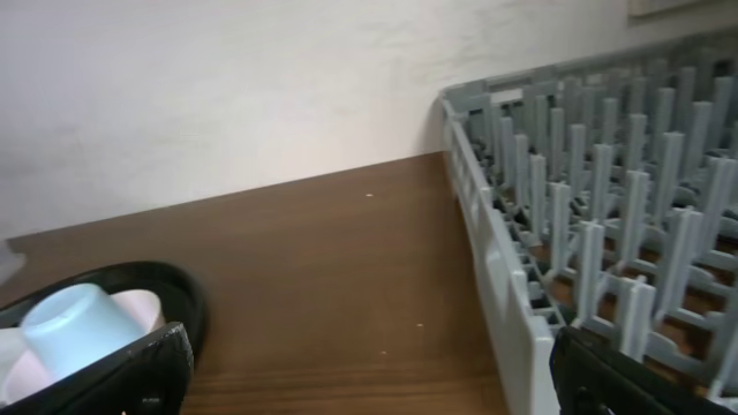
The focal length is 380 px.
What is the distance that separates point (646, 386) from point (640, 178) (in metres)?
0.250

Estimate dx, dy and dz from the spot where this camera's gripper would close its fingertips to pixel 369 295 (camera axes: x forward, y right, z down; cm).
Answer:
(26.4, 0.4, 5.1)

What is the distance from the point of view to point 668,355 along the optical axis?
0.749ft

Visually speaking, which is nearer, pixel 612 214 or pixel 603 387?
pixel 603 387

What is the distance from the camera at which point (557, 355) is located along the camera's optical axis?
9.1cm

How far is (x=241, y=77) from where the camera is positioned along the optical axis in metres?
0.564

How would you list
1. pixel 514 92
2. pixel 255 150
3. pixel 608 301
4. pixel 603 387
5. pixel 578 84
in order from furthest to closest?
pixel 255 150 > pixel 514 92 > pixel 578 84 > pixel 608 301 > pixel 603 387

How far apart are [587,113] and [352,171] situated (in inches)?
13.56

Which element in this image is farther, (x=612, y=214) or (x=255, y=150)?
(x=255, y=150)

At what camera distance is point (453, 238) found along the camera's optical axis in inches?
15.98

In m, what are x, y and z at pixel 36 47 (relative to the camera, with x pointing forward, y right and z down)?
(0.555, -0.493, -0.237)

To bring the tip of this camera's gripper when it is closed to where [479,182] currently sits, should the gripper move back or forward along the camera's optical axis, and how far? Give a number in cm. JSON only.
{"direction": "forward", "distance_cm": 18.8}

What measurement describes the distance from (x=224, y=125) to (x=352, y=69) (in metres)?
0.226

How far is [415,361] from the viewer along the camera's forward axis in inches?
11.17

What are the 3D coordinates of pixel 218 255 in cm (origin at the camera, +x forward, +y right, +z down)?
(49.1, -19.4, 6.5)

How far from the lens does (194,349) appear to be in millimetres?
338

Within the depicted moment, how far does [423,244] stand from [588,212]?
0.530 feet

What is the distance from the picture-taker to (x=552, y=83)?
20.76 inches

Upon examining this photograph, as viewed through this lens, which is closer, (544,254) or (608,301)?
(608,301)

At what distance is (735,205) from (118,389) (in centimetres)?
44.6

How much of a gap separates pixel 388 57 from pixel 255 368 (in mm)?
438

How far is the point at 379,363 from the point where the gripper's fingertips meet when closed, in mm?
214

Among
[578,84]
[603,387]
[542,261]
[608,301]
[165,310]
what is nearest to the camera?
[603,387]

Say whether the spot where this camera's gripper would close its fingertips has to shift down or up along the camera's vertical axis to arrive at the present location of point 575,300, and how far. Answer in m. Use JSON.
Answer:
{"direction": "down", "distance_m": 0.031}

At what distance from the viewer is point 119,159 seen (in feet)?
2.101

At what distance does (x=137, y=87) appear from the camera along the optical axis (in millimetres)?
578

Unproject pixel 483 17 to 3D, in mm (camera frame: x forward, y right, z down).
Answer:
(511, 162, -259)
